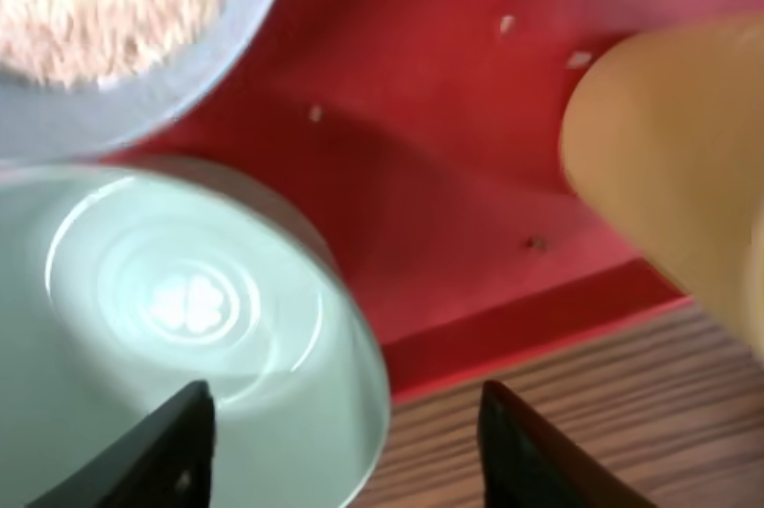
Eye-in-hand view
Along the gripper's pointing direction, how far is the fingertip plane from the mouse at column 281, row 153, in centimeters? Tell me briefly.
I'd need a view that shows the mouse, and this one doesn't.

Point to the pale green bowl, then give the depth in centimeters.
column 116, row 320, 16.4 centimeters

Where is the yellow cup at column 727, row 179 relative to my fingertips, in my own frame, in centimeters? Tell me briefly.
Move the gripper 6.4 centimeters right, 4.2 centimeters up and 0.9 centimeters forward.

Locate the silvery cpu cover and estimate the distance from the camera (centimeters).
This photo doesn't show any silvery cpu cover.

